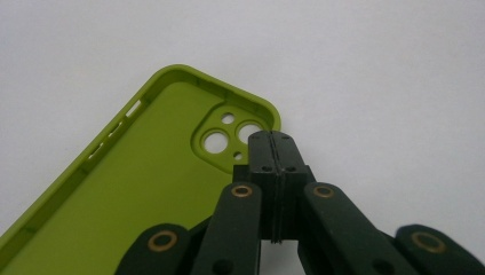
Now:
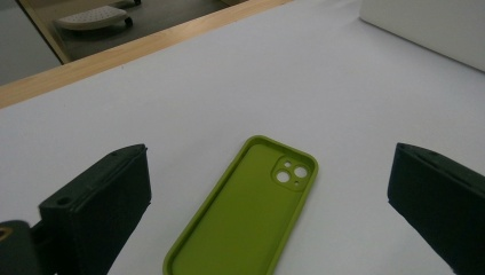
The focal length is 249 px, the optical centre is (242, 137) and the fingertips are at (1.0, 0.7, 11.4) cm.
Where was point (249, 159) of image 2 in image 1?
[159, 109]
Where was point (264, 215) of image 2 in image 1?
[170, 220]
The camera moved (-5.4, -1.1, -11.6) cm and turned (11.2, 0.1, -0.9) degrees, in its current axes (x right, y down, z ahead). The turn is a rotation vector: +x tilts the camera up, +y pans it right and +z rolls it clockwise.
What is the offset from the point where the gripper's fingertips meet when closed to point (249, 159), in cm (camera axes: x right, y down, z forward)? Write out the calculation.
Same point in image 1: (159, 109)
Lens distortion: small
Corrected for the turn = (159, 109) rotated by (-11.2, -0.1, 0.9) degrees = (159, 157)
Shift in x = 159 − 249 = -90 px
Pixels from centre = 159 − 242 = -83 px
Depth = (focal length × move right − pixels from centre × move ahead) / shift = (249 × (-5.4) − (-83) × (-11.6)) / (-90) = (-1344.6 − 962.8) / (-90) = -2307.4 / (-90) = 25.6 cm
Right of the camera = (x − centre x) × depth / focal length = (249 − 242) × 25.6 / 249 = 0.7 cm
Down from the camera = (y − centre y) × depth / focal length = (159 − 137) × 25.6 / 249 = 2.3 cm
From the fingertips = (right, down, depth) − fingertips = (0.7, 2.3, 25.6) − (1.0, 0.7, 11.4) = (-0.3, 1.6, 14.2) cm
Is that point where the fingertips would close? no
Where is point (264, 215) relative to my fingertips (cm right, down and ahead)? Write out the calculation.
Same point in image 1: (170, 220)
Lens distortion: small
Corrected for the turn = (170, 220) rotated by (-11.2, -0.1, 0.9) degrees = (161, 277)
Shift in x = 161 − 264 = -103 px
Pixels from centre = 161 − 242 = -81 px
Depth = (focal length × move right − pixels from centre × move ahead) / shift = (249 × (-5.4) − (-81) × (-11.6)) / (-103) = (-1344.6 − 939.6) / (-103) = -2284.2 / (-103) = 22.2 cm
Right of the camera = (x − centre x) × depth / focal length = (264 − 242) × 22.2 / 249 = 2.0 cm
Down from the camera = (y − centre y) × depth / focal length = (215 − 137) × 22.2 / 249 = 7.0 cm
From the fingertips = (right, down, depth) − fingertips = (2.0, 7.0, 22.2) − (1.0, 0.7, 11.4) = (1.0, 6.3, 10.8) cm
Is that point where the fingertips would close? no
